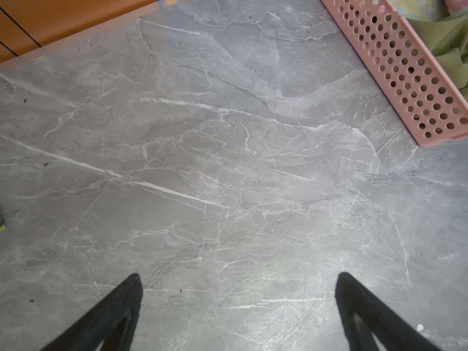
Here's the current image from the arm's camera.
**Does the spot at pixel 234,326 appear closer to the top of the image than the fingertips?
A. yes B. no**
B.

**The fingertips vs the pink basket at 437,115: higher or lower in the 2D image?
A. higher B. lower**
B.

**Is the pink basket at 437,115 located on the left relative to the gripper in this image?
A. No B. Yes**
A.

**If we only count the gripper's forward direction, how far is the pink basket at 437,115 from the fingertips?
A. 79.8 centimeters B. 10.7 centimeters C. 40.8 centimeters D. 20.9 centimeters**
D.

